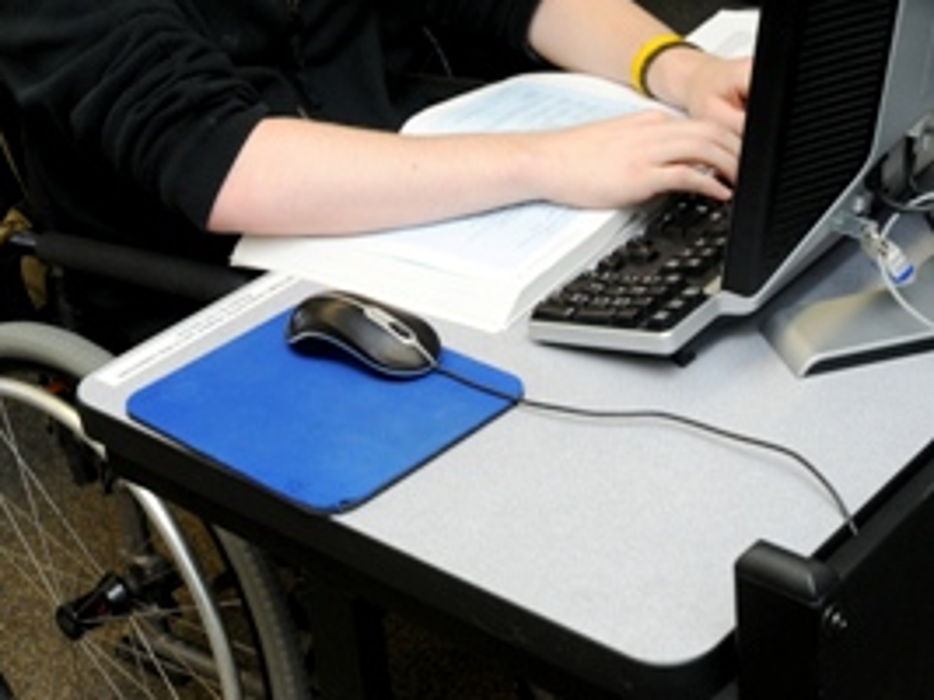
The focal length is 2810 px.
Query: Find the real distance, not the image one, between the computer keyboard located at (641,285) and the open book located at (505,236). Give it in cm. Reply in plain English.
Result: Straight line: 19 centimeters.
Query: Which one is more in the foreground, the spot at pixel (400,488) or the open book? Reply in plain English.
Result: the spot at pixel (400,488)
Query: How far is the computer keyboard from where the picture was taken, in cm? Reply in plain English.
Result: Roughly 220 centimeters from the viewpoint.
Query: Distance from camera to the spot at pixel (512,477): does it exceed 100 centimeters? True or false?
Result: true
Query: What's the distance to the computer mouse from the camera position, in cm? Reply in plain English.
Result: Close to 217 centimeters.
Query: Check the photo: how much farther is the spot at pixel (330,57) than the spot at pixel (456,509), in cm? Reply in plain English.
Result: It's 77 centimeters deeper.
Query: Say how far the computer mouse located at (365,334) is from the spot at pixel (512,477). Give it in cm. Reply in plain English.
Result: The distance is about 19 centimeters.
